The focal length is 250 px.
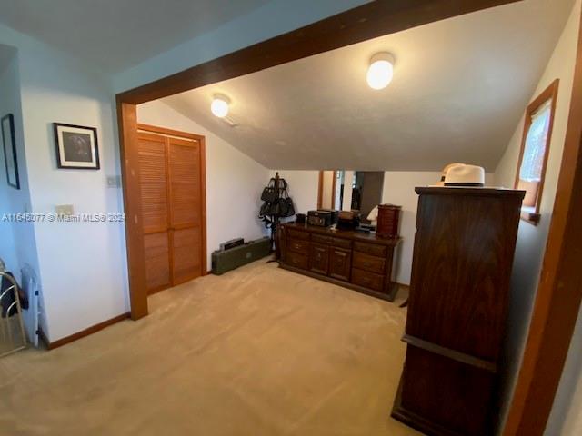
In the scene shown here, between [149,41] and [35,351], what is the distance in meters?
2.50

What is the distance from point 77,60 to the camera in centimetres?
199

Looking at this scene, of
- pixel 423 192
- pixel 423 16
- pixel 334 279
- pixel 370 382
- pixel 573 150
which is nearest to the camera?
pixel 573 150

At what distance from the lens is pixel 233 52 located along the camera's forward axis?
52.6 inches

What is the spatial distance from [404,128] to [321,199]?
6.02 ft

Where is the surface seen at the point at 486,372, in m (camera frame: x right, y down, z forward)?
(1.00, 0.79, 1.30)

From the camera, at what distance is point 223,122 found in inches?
121

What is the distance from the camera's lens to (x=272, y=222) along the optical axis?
4340 mm

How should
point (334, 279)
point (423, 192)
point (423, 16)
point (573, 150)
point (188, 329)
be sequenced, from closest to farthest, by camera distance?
1. point (573, 150)
2. point (423, 16)
3. point (423, 192)
4. point (188, 329)
5. point (334, 279)

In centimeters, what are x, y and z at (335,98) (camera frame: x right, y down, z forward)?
(37, -100, 213)

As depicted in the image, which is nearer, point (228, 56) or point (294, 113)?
point (228, 56)

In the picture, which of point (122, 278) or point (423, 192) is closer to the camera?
point (423, 192)

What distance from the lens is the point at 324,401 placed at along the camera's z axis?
5.45 ft

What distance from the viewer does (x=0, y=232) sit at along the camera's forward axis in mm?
2877

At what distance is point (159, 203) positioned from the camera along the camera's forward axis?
2.99 m

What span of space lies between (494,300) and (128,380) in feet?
7.58

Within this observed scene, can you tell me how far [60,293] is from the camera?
2.07m

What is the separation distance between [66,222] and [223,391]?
1793 millimetres

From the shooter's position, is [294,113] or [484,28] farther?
[294,113]

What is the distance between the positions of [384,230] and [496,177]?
1.27 meters

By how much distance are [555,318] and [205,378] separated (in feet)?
6.38

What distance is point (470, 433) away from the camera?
1397mm

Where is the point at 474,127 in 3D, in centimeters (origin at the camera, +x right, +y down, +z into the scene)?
(153, -76, 213)
